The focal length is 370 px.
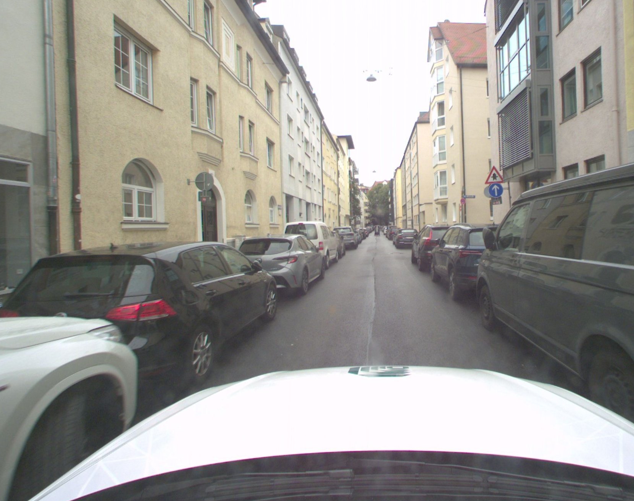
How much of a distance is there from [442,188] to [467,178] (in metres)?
5.48

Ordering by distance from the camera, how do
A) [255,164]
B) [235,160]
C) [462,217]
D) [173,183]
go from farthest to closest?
[462,217] → [255,164] → [235,160] → [173,183]

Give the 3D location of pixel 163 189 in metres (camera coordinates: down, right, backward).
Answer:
(-1.70, -4.21, -11.11)

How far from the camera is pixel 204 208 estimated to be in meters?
14.2

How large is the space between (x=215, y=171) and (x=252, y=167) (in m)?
3.81

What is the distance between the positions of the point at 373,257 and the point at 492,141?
7999mm

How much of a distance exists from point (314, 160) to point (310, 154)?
2.18 meters

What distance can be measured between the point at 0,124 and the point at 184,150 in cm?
577

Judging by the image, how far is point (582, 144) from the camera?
29.1 ft

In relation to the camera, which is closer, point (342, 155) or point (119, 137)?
point (119, 137)

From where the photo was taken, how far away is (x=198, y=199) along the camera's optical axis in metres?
13.1

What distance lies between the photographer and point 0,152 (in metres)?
6.67

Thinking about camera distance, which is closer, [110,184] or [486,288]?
[486,288]

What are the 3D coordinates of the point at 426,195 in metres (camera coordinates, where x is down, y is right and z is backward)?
(-6.94, 14.14, -45.49)

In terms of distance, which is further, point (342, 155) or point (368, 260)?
point (342, 155)

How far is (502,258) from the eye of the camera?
4.60 metres

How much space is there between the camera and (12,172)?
23.9 feet

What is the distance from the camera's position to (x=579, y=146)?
9.07 metres

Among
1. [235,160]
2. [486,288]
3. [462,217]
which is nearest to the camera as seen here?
[486,288]

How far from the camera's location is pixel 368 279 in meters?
10.8

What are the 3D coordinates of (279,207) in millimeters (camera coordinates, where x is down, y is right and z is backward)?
(-2644, -2128, -23334)

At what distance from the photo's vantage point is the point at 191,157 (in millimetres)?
12696

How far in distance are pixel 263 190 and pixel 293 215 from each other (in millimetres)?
6975
